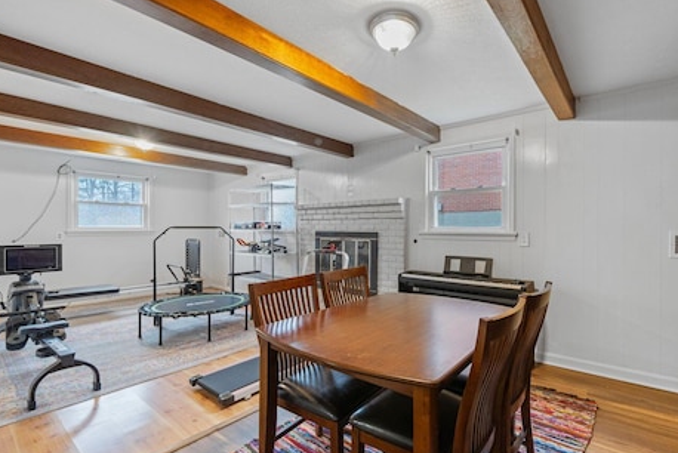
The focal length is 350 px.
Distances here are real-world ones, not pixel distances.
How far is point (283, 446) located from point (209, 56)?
2.54 metres

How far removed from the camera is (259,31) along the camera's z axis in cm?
206

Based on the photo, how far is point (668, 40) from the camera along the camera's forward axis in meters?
1.89

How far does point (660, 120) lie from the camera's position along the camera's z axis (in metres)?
2.39

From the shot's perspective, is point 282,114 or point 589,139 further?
point 282,114

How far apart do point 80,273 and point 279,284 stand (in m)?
5.49

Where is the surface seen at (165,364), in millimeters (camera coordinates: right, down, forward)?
(-1526, 1257, 3400)

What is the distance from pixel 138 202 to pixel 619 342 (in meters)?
7.23

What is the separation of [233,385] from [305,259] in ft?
8.84

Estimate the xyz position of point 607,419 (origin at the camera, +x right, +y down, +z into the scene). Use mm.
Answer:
(1775, 1273, 2077)

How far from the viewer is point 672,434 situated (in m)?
1.87

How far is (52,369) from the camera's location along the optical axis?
2781 millimetres

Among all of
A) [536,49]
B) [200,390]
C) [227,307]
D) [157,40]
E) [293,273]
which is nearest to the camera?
[536,49]

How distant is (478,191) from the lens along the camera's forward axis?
3512mm

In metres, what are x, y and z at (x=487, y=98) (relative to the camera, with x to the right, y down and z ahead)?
(1.32, -1.11, 2.93)

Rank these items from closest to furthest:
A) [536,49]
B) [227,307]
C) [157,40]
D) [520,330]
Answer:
[520,330] < [536,49] < [157,40] < [227,307]

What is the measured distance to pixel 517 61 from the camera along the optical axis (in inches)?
89.6

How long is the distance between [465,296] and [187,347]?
9.48 feet

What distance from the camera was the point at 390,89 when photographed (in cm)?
289

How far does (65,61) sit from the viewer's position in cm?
261

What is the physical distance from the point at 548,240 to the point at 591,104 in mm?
1208

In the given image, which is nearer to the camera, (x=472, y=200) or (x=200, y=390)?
(x=200, y=390)

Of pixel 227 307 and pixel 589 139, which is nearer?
pixel 589 139
